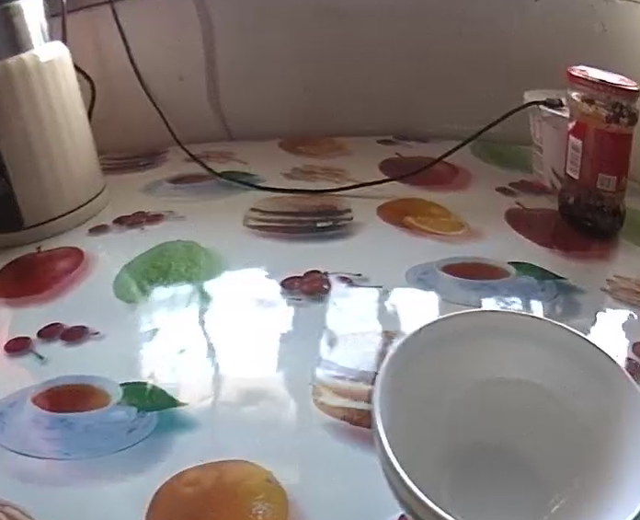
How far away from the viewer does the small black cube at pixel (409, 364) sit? I can't see the small black cube here.
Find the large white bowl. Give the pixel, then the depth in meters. (517, 442), 0.215 m
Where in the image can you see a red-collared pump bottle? I don't see any red-collared pump bottle in this image.
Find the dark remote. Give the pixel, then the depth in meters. No dark remote in view, so I can't say.
